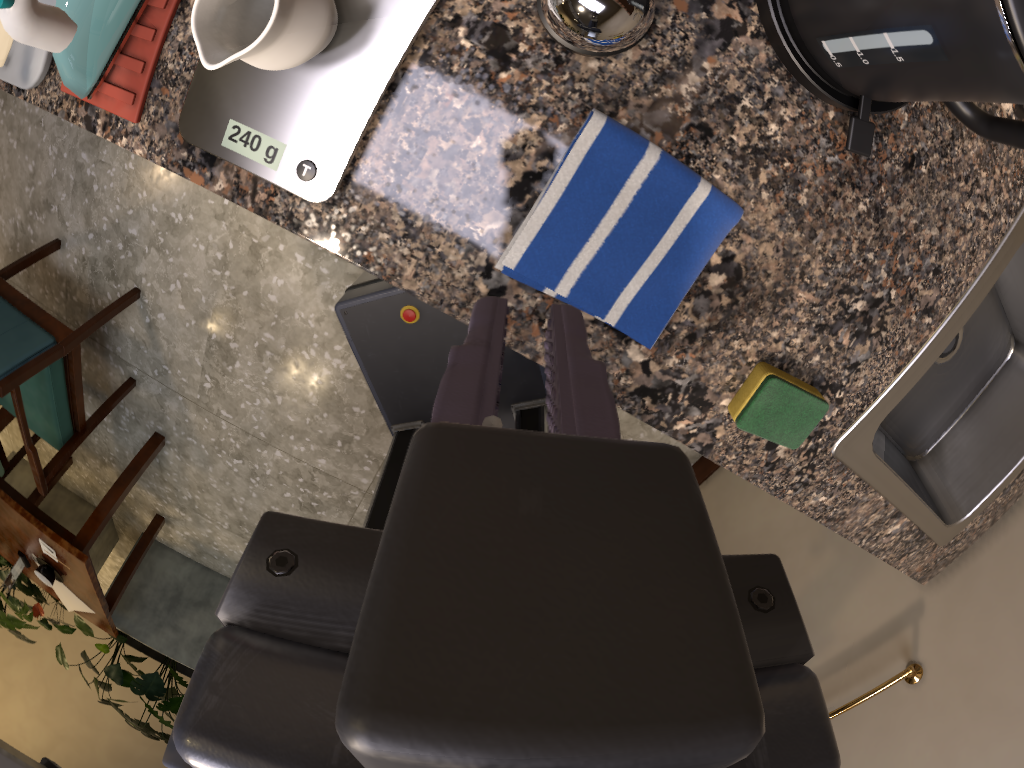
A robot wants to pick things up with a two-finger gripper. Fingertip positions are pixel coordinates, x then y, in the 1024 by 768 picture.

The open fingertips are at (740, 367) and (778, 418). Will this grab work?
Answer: No

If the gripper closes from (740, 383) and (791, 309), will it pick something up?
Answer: No

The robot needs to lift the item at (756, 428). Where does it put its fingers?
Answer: [[733, 425], [787, 360]]

